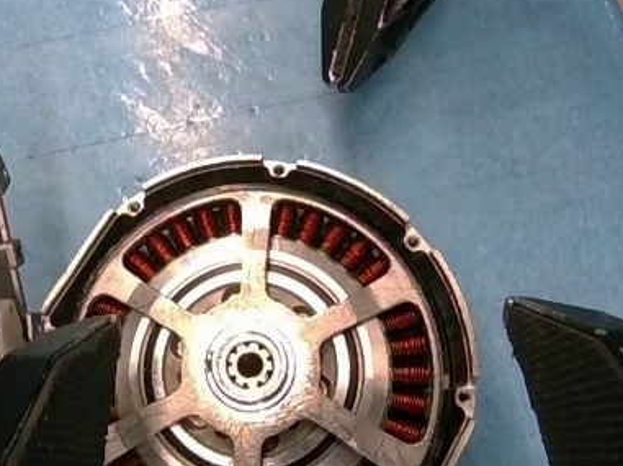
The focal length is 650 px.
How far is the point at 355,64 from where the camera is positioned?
0.17m

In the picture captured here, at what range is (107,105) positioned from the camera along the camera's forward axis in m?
0.18

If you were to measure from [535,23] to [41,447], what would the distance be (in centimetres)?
17.7

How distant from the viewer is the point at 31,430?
0.218 feet

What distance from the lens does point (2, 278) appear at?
11.9 centimetres

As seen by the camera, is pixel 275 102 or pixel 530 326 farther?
pixel 275 102

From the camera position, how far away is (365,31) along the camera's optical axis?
16.5cm

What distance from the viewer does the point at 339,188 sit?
14.0 cm

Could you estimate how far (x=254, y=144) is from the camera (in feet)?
0.58

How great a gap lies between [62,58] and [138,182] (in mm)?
47

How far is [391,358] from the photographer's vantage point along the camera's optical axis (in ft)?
0.43

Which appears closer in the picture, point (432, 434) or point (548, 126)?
point (432, 434)

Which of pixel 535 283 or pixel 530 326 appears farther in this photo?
pixel 535 283

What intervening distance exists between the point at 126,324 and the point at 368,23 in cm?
9.5

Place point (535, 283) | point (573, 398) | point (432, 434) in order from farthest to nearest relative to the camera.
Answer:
point (535, 283) > point (432, 434) > point (573, 398)

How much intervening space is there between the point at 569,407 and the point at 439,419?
40 millimetres

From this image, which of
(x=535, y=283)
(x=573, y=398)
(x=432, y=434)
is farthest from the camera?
(x=535, y=283)

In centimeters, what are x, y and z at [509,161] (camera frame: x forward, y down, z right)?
(17.8, -1.9, 5.3)

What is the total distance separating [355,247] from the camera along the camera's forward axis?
0.14 metres

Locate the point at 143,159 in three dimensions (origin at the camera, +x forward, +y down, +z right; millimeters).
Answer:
(177, -20, -47)

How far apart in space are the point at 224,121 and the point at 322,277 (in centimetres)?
6.5

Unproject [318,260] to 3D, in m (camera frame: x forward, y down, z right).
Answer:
(0.138, 0.006, 0.001)

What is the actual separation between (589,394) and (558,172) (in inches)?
4.14
